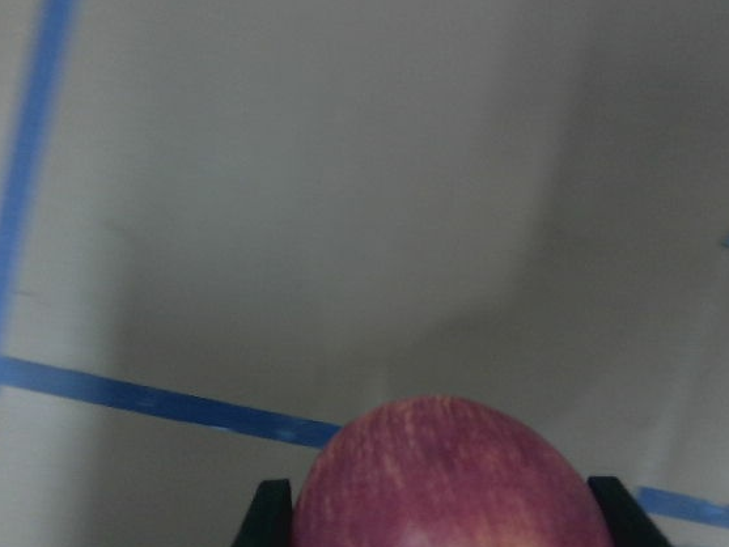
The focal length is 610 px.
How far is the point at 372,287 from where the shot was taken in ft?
0.676

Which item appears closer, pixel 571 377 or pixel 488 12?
pixel 488 12

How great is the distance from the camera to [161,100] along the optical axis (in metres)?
0.194

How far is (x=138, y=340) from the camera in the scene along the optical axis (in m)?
0.206

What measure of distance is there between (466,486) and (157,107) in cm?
14.9

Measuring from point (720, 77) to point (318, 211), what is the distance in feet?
0.465

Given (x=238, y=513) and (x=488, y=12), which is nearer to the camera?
(x=488, y=12)

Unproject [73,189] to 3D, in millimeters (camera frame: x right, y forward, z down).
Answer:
(-92, 197, -27)

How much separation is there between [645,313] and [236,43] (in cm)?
16.5

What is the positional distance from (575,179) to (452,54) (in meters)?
0.058

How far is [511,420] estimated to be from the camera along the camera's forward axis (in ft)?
0.453

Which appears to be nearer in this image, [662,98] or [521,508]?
[521,508]

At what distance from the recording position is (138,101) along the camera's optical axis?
7.63 inches

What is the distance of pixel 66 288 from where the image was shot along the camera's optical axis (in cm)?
20.2

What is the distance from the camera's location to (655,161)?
0.667ft

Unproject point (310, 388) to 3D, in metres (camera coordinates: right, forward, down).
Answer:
(-0.019, 0.210, 0.040)

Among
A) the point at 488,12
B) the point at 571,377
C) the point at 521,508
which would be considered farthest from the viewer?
the point at 571,377

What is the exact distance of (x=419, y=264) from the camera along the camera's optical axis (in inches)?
8.09

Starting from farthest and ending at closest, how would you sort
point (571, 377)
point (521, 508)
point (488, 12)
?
1. point (571, 377)
2. point (488, 12)
3. point (521, 508)

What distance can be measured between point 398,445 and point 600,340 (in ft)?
0.389

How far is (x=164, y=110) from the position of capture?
0.638 ft

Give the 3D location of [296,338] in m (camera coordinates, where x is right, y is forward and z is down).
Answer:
(-0.023, 0.208, 0.022)

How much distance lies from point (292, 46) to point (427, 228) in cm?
7.2
